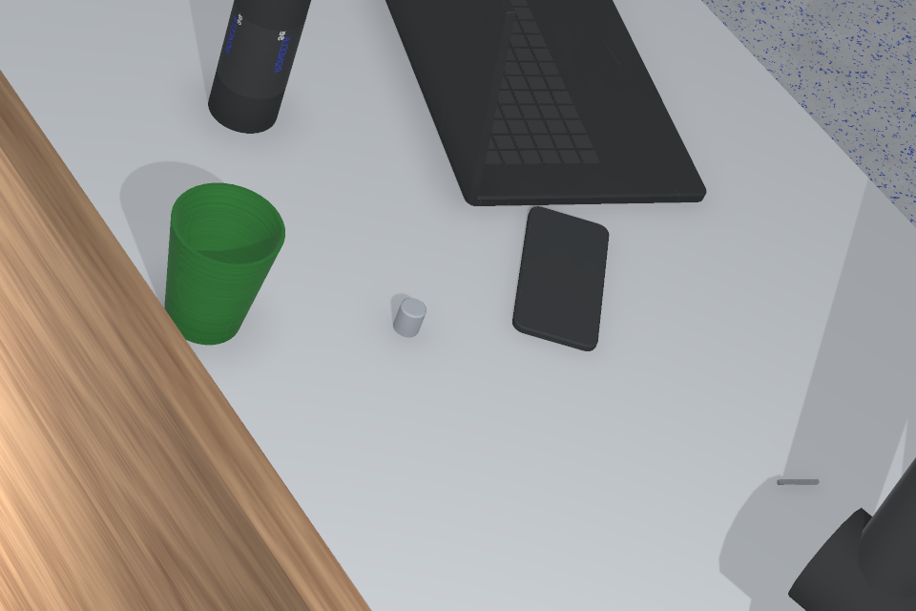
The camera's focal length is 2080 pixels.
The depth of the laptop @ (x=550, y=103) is 1.9 m.
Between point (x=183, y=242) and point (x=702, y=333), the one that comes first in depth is point (x=183, y=242).
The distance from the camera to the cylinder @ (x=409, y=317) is 1.6 m.
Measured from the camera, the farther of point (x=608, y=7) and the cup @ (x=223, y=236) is point (x=608, y=7).
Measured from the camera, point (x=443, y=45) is 1.8 m away.
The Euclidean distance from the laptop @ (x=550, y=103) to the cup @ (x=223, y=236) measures 0.4 m.
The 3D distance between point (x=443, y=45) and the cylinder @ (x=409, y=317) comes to 0.3 m.
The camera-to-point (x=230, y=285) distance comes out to 1.5 m.
